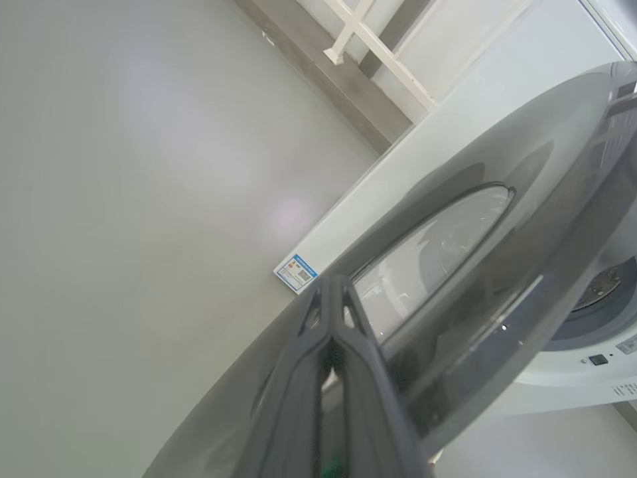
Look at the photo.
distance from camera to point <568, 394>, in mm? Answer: approx. 557mm
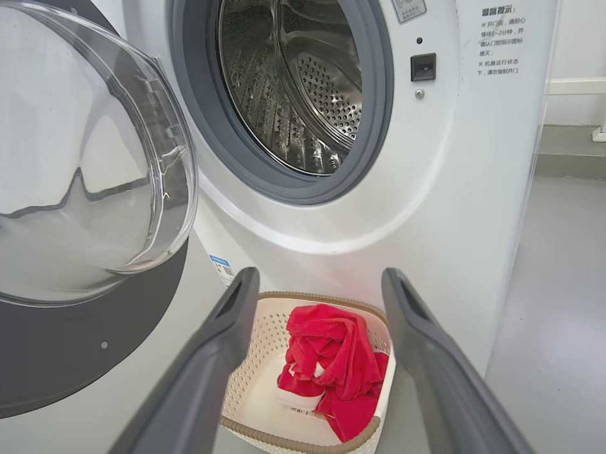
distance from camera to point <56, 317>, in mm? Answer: approx. 296mm
